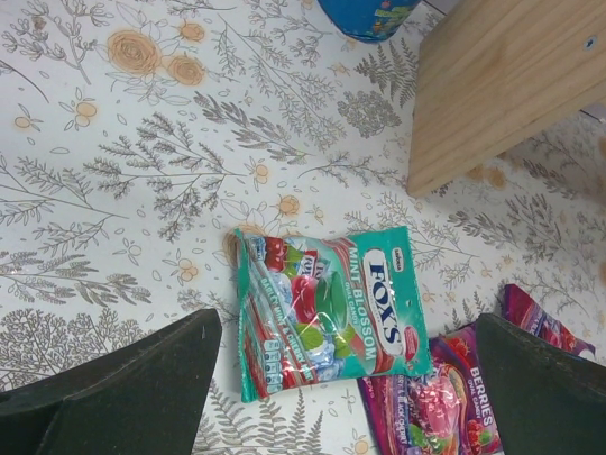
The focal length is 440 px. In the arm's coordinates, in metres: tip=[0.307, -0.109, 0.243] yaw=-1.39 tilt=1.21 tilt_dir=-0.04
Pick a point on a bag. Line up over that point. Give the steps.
Bag: at (330, 308)
Going straight down, the gripper lands at: (203, 361)
Error right in the picture ~ 0.087 m
Error up in the picture ~ 0.043 m
Picture right, in the arm's axes = (cos(yaw), sin(yaw)) = (cos(-1.39), sin(-1.39)) = (0.180, -0.984)
Picture up, in the arm's axes = (-sin(yaw), cos(yaw)) = (0.984, 0.180)
Move = error right * picture right + error up * picture up = 0.087 * (0.180, -0.984) + 0.043 * (0.984, 0.180) = (0.058, -0.078) m
New position = tip + move = (0.307, -0.109) + (0.058, -0.078) = (0.365, -0.187) m
Length of the move = sqrt(0.058**2 + (-0.078)**2) = 0.097 m
Lined up already (within 0.02 m)? 0.097 >= 0.02, so no
